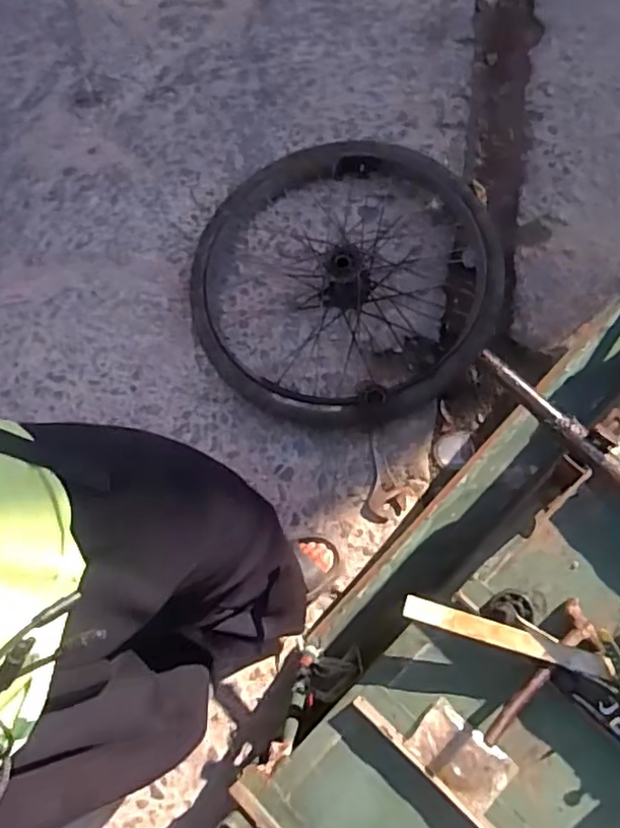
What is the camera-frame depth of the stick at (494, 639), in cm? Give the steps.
Opposite edges: (403, 603), (608, 668)
True size across the line of sight ≈ 27.2 cm
Size in pixels = √((608 − 403)² + (668 − 603)²) = 215 px
Focal length ≈ 660 px
Distance from the camera = focal length × true size / size in pixels = 660 × 27.2 / 215 = 83.5 cm
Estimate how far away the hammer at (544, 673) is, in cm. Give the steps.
Opposite edges: (577, 603), (488, 746)
True size across the line of sight ≈ 21.2 cm
Size in pixels = √((577 − 488)² + (746 − 603)²) = 168 px
Distance from the camera = focal length × true size / size in pixels = 660 × 21.2 / 168 = 83.3 cm
